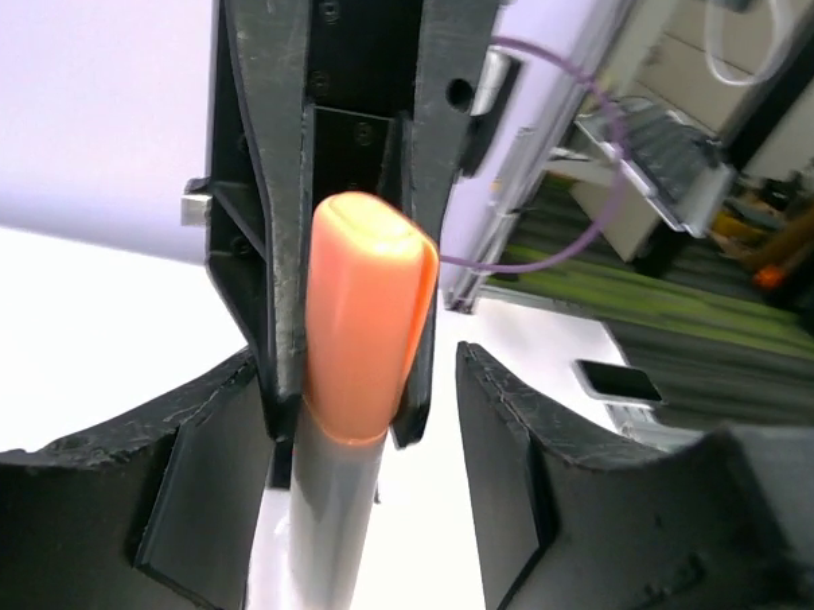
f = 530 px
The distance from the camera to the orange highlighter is 8.1 centimeters.
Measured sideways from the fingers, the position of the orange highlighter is 0.4 centimeters right.
